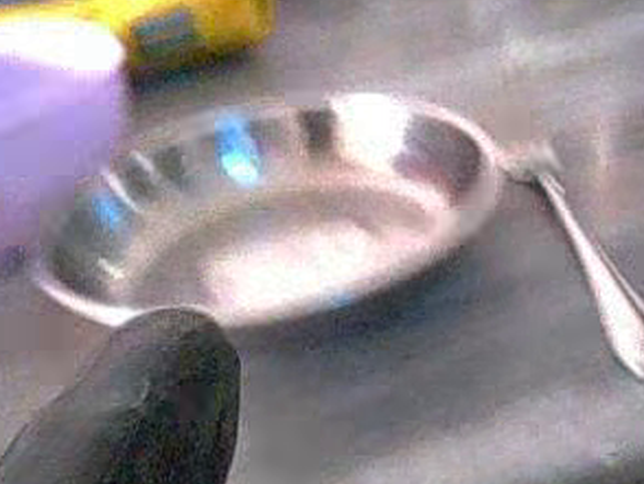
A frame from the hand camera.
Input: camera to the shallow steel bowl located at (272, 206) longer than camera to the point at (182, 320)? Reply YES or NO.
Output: YES
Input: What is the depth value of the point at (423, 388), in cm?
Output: 25 centimetres.
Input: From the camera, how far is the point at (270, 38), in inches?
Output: 23 inches from the camera.
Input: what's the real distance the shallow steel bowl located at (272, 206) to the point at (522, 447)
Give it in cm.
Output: Best guess: 15 centimetres.
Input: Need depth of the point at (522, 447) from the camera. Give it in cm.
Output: 23 centimetres or so.
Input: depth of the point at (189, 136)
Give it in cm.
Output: The depth is 35 centimetres.
